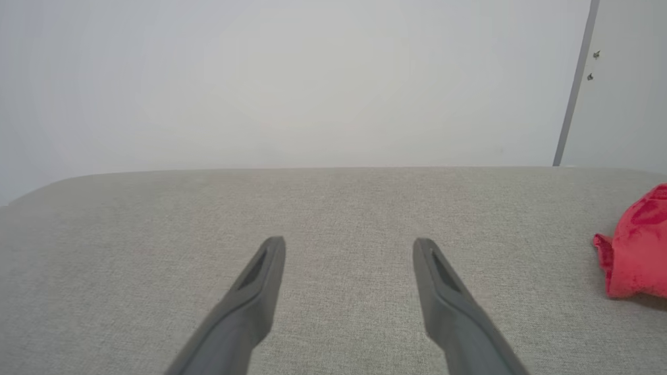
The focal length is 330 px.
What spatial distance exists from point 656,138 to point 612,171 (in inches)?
12.86

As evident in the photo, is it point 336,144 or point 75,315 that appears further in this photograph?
point 336,144

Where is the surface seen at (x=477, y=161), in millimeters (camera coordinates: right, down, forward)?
(288, -52, 648)

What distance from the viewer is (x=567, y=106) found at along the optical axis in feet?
1.876

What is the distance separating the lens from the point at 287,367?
20.8 cm

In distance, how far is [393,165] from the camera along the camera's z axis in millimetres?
686

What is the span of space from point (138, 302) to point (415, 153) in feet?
1.780

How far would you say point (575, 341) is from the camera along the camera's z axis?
198mm

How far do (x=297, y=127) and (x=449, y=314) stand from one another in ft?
2.101

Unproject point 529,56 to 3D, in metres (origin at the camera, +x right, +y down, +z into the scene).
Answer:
(0.330, -0.222, 0.550)

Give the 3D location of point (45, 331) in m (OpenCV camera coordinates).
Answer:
(-0.239, 0.119, 0.260)

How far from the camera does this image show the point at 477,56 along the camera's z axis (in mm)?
567

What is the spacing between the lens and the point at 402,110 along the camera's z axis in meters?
0.633

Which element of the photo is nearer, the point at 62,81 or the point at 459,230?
the point at 459,230

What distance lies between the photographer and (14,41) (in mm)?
719

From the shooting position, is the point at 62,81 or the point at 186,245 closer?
the point at 186,245

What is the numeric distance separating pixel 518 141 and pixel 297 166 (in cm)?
45.0

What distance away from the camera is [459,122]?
2.041ft

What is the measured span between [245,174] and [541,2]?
535mm

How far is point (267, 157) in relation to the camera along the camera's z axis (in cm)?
73.6

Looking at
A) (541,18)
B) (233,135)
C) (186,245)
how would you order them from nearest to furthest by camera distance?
(186,245) < (541,18) < (233,135)

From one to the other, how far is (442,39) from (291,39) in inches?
10.49

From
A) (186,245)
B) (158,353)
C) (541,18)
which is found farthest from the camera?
(541,18)
